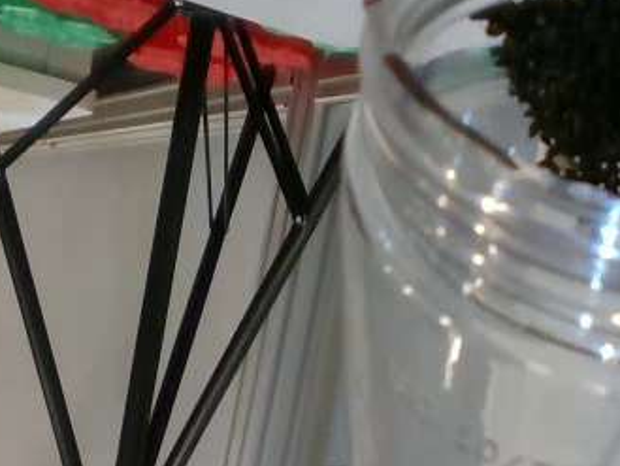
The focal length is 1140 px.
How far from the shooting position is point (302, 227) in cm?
82.4

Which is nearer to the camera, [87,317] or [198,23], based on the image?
[198,23]

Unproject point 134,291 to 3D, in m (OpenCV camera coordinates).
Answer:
(-0.242, 0.081, 1.571)

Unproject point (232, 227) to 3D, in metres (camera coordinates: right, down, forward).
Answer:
(-0.082, -0.006, 1.215)

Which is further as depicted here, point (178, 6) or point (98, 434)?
point (98, 434)

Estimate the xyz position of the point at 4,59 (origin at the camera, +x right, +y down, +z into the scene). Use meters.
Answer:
(-0.310, -0.175, 1.179)

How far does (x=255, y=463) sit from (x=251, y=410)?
5.3 cm

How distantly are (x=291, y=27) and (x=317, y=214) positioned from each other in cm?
13.7

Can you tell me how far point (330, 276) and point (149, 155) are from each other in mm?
527

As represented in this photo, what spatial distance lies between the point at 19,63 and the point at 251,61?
1.295 feet

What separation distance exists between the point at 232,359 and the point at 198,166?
336 mm

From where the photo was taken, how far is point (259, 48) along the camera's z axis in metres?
1.034

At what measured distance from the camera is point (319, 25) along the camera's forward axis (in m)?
0.748

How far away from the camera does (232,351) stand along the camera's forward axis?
856 mm

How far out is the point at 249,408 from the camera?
112.5cm

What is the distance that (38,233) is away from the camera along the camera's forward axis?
74.58 inches

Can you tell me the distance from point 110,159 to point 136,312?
0.813 feet

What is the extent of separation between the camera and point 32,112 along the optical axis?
1250 mm

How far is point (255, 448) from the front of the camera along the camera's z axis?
1.121 metres

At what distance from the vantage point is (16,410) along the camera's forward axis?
6.913 feet

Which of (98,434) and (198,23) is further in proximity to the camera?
(98,434)
